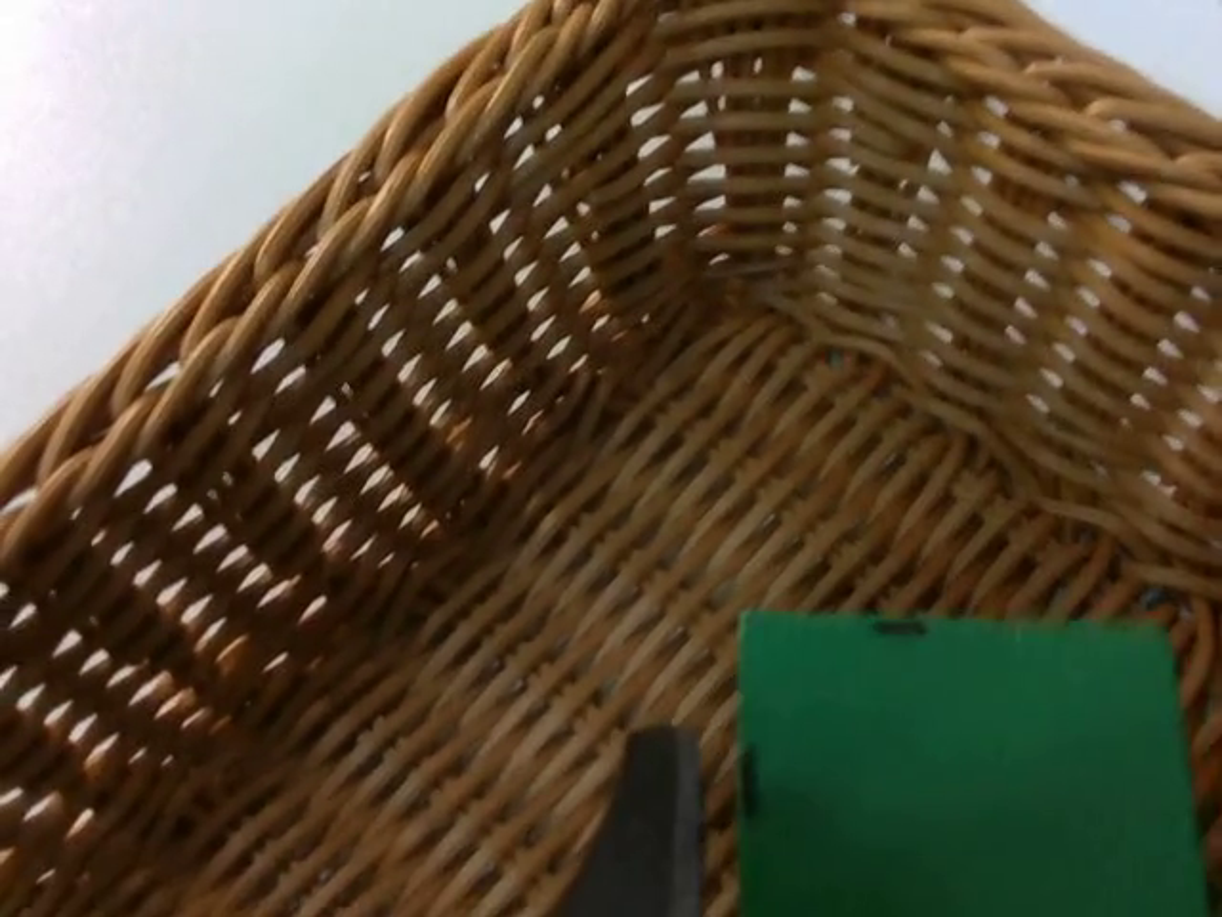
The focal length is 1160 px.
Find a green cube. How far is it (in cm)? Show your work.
Position in the image: (953, 763)
Edge pixels: (743, 765), (1190, 765)
Apparent size = 1190 - 743 = 447 px
True size: about 4.8 cm
Depth = focal length * true size / apparent size = 1160 * 4.8 / 447 = 12.5 cm
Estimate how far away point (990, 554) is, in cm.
19.3
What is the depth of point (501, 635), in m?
0.195
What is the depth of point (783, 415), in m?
0.205
